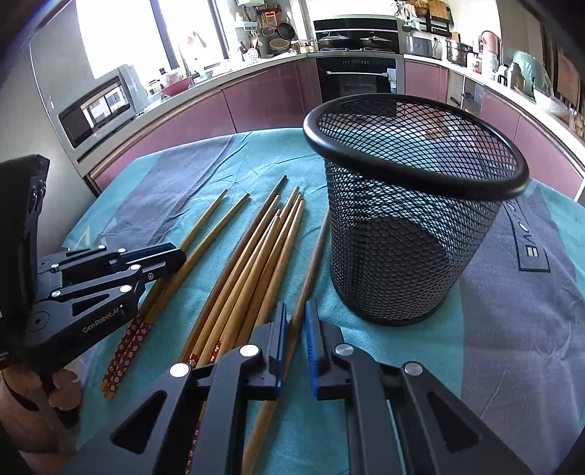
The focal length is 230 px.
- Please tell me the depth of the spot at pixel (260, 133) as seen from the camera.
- ~0.280m
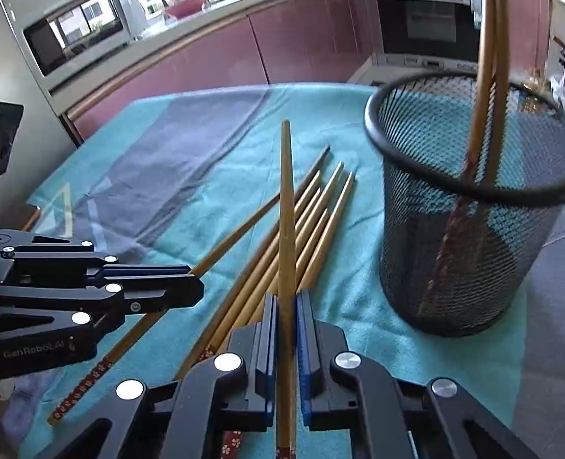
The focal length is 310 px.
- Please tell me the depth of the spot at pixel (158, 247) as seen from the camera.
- ~0.221m
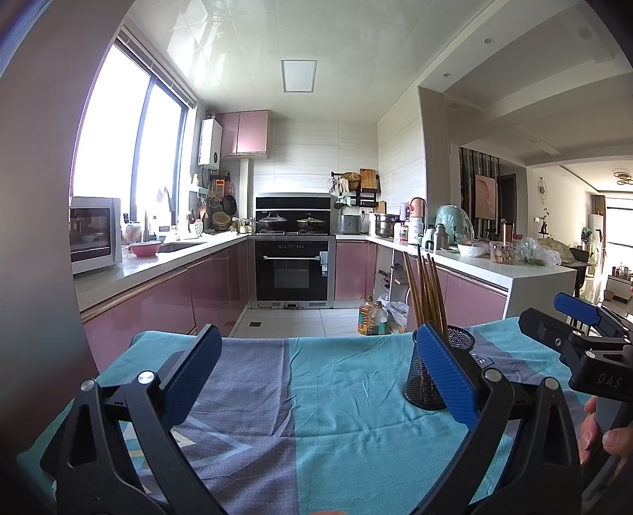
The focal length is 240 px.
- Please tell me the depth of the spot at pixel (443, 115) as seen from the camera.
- ~1.673m
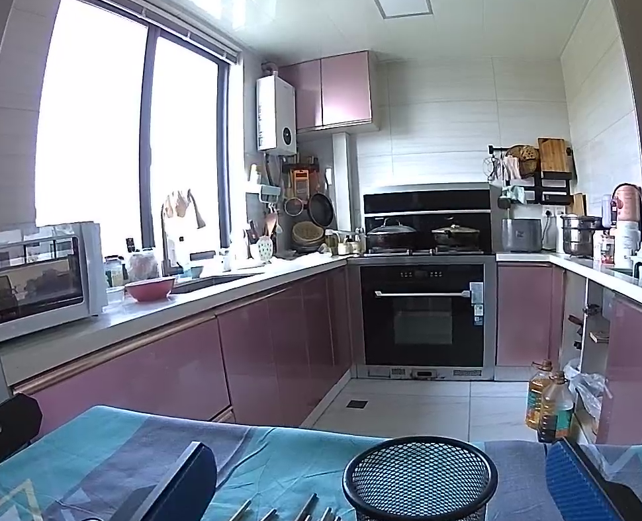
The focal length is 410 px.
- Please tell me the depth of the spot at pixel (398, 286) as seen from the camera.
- ~2.455m
